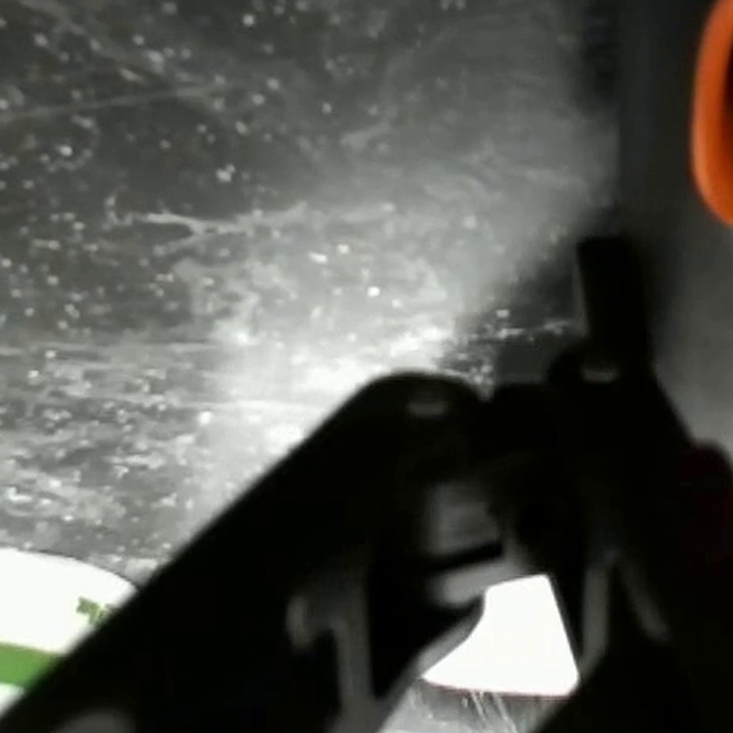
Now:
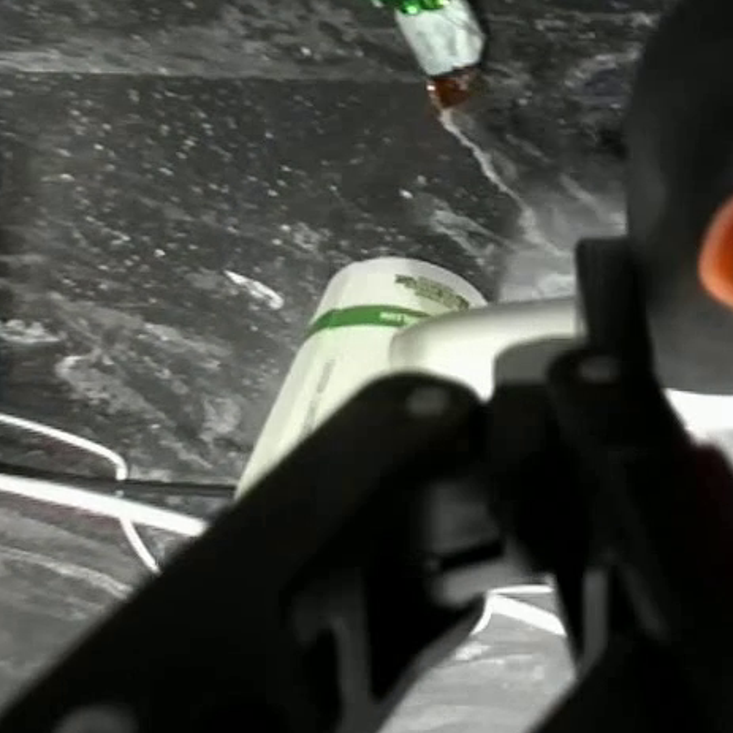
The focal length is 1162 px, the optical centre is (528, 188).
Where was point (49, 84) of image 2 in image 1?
out of view
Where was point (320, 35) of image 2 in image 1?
out of view
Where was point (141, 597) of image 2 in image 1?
on the gripper
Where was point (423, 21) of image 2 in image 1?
out of view
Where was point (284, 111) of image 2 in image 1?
out of view
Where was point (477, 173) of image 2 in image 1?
out of view
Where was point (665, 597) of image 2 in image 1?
on the gripper
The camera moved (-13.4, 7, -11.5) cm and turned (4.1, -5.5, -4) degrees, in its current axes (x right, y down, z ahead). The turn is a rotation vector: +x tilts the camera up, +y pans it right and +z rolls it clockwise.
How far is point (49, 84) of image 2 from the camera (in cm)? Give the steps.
Match in image 1: out of view, so can't triangulate
Depth ≈ 37.0 cm
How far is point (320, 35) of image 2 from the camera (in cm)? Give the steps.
Match in image 1: out of view, so can't triangulate
Depth ≈ 34.3 cm
